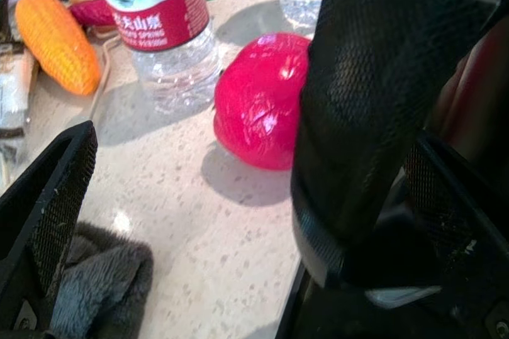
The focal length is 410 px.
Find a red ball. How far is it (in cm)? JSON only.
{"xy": [260, 100], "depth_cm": 21.6}
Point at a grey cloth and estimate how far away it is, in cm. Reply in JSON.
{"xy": [100, 295], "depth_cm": 19.3}
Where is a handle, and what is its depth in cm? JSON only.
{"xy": [365, 82], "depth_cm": 7.9}
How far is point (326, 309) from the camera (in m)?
0.198
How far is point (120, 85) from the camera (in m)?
0.348
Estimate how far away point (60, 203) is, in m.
0.096
